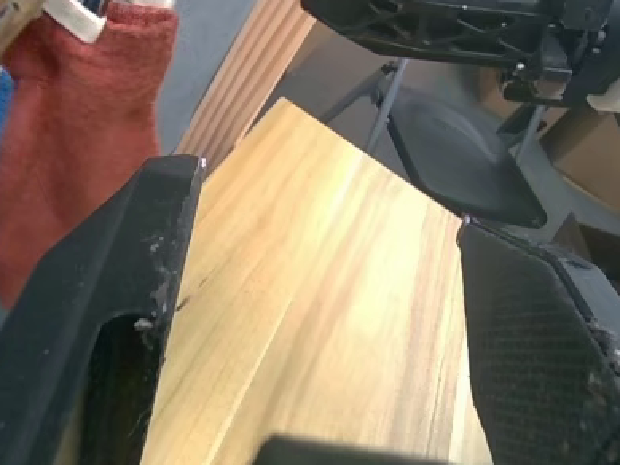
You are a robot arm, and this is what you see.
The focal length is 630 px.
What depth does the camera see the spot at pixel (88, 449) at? I'd estimate 0.066 m.
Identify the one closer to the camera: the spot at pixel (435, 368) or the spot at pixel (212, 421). The spot at pixel (212, 421), by the look of it.
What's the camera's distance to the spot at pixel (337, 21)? Its depth is about 0.188 m.
